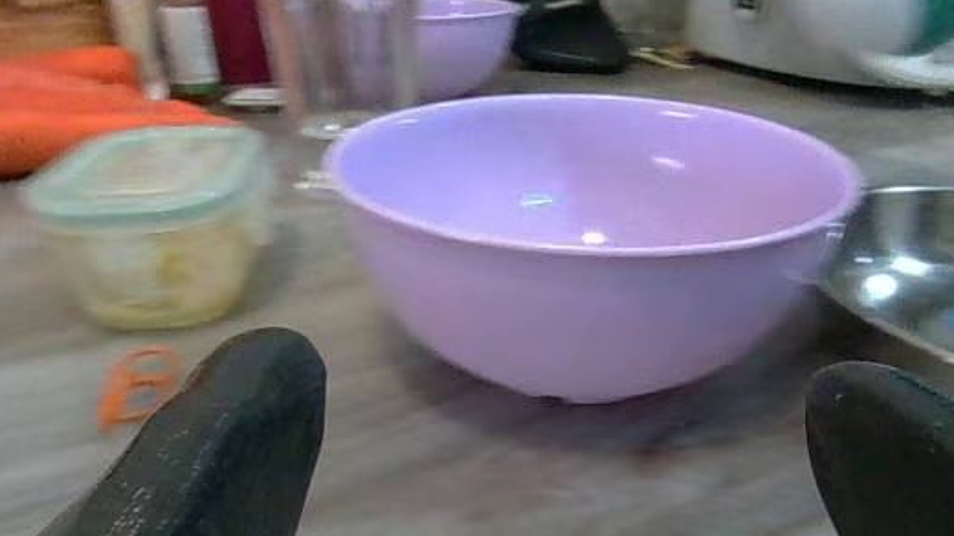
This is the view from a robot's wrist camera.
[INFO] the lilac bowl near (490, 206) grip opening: 110 mm
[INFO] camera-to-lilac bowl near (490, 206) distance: 246 mm
